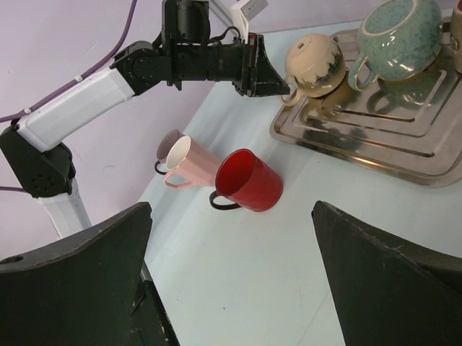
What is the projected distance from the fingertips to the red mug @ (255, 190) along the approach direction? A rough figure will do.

186 millimetres.

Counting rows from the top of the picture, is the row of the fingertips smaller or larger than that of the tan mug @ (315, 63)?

Larger.

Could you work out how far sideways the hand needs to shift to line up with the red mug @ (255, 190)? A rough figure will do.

Right 36 millimetres.

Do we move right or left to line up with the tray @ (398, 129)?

Right.

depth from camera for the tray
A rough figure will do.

395 millimetres.

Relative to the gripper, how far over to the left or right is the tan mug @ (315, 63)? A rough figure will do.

Right 139 millimetres.

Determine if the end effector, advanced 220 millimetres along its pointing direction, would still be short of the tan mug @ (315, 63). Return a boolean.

True

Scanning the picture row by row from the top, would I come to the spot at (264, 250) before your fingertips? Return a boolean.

False.

